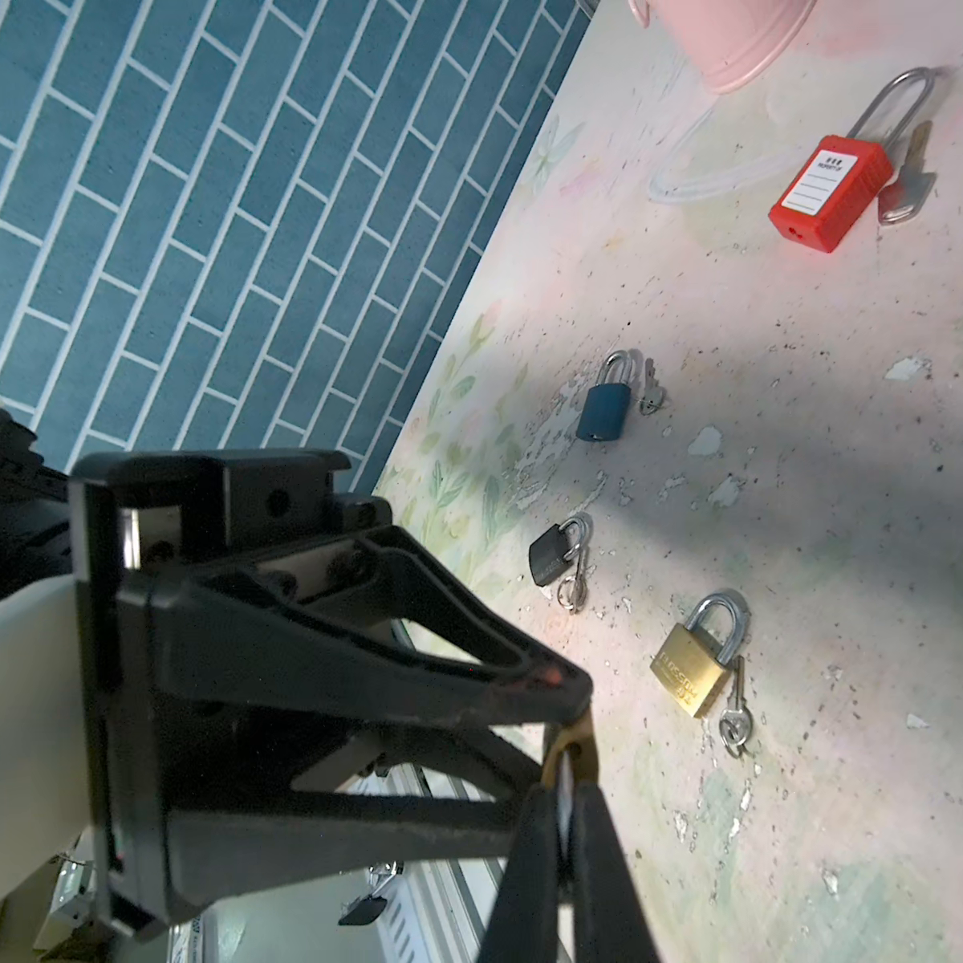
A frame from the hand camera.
<question>In which direction, leftward or rightward from the camera, would a sideways sweep of the gold lock bring it into contact with the red padlock seen at (847, 172)?</question>
<answer>rightward</answer>
<question>With left and right reversed by mistake, which of the gold lock or the red padlock seen at (847, 172) would be picked as 'the one on the right'?</question>
<answer>the gold lock</answer>
<question>Sliding a ruler held flat across the picture from its top edge downward, which of the red padlock seen at (847, 172) or the gold lock does the ruler reach first?</question>
<answer>the red padlock</answer>
